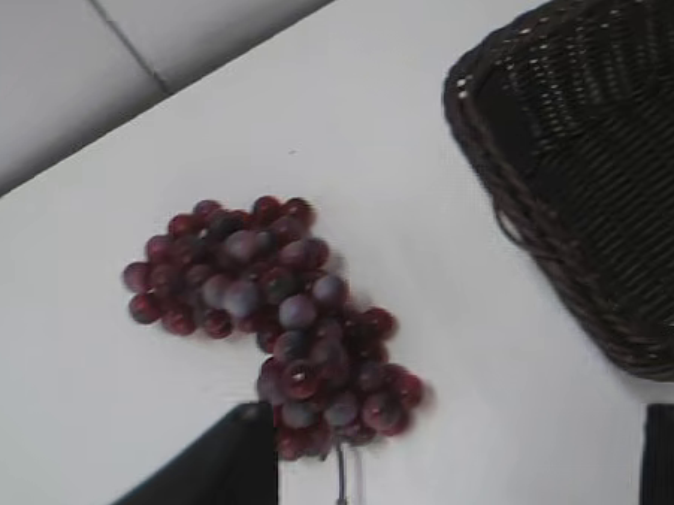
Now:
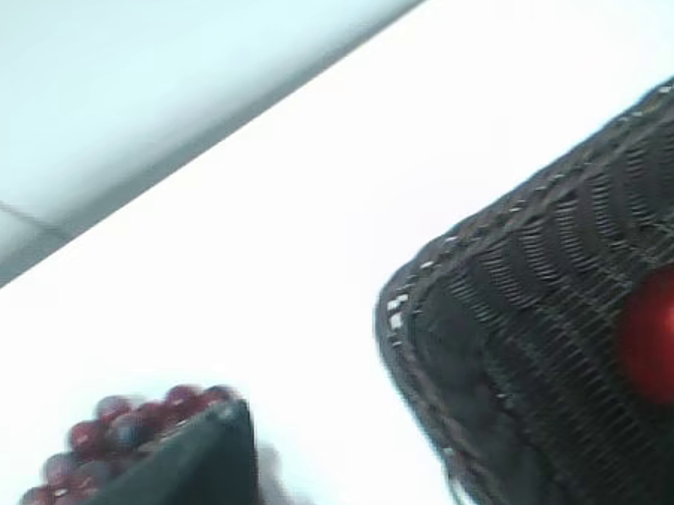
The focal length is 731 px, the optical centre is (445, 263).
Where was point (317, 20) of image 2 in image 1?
out of view
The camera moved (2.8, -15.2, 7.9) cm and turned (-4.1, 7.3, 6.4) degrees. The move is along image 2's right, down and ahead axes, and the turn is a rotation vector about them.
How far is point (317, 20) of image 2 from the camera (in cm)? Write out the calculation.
Match in image 1: out of view, so can't triangulate
Depth ≈ 42.2 cm
